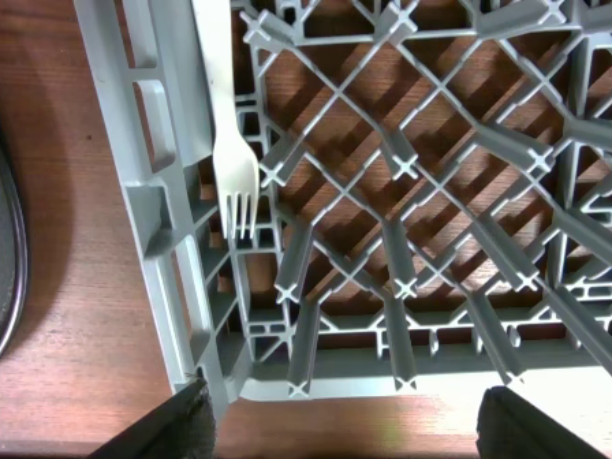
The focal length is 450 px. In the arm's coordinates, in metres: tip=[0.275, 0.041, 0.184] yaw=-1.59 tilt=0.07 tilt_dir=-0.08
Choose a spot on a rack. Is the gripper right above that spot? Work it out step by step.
Rack: pixel (461, 205)
Where the gripper would land: (347, 200)
Gap right in the picture ≈ 0.066 m
Gap up in the picture ≈ -0.003 m
Picture right, in the arm's axes = (cos(yaw), sin(yaw)) = (cos(-1.59), sin(-1.59)) = (-0.019, -1.000)
Picture up, in the arm's axes = (-sin(yaw), cos(yaw)) = (1.000, -0.019)
Move = gap right × picture right + gap up × picture up = 0.066 × (-0.019, -1.000) + (-0.003) × (1.000, -0.019) = (-0.004, -0.066) m
New position = tip + move = (0.275, 0.041) + (-0.004, -0.066) = (0.271, -0.025) m
Distance to move = √((-0.004)² + (-0.066)²) = 0.066 m
Lined up (within 0.02 m)? 0.066 ≥ 0.02, so no
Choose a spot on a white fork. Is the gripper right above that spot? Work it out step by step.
White fork: pixel (226, 130)
Where the gripper would land: (347, 200)
Gap right in the picture ≈ -0.065 m
Gap up in the picture ≈ 0.040 m
Picture right, in the arm's axes = (cos(yaw), sin(yaw)) = (cos(-1.59), sin(-1.59)) = (-0.019, -1.000)
Picture up, in the arm's axes = (-sin(yaw), cos(yaw)) = (1.000, -0.019)
Move = gap right × picture right + gap up × picture up = -0.065 × (-0.019, -1.000) + 0.040 × (1.000, -0.019) = (0.041, 0.064) m
New position = tip + move = (0.275, 0.041) + (0.041, 0.064) = (0.316, 0.105) m
Distance to move = √(0.041² + 0.064²) = 0.076 m
Lined up (within 0.02 m)? 0.076 ≥ 0.02, so no
